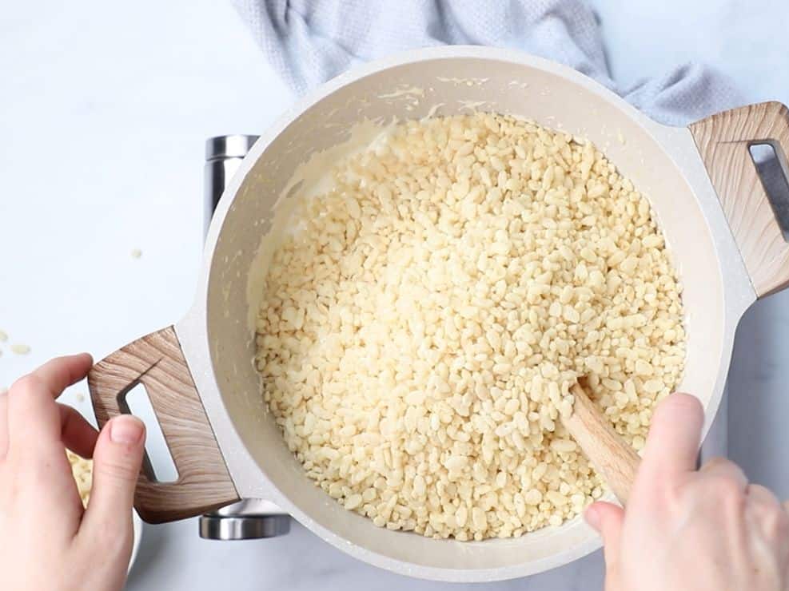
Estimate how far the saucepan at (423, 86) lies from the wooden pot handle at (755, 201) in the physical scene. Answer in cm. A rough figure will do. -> About 18 centimeters.
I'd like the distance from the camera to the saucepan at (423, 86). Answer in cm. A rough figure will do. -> The depth is 68 centimeters.
